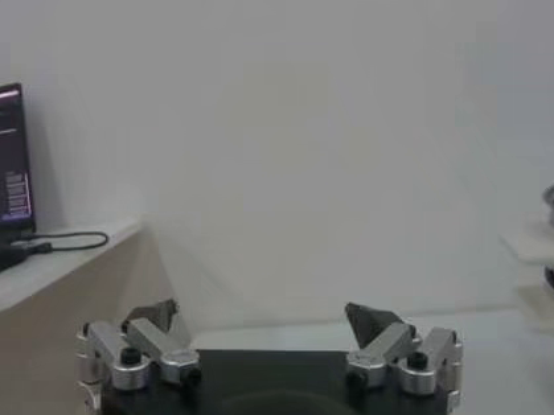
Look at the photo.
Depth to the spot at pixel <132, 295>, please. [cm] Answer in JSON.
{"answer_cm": 73.5}
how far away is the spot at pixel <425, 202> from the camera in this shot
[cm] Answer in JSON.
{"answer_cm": 67.3}
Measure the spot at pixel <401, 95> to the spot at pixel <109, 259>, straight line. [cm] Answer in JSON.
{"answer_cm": 53.9}
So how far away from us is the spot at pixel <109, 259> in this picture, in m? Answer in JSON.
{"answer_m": 0.727}
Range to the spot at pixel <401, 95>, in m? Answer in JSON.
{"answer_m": 0.653}
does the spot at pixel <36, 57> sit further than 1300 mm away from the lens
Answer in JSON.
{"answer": false}
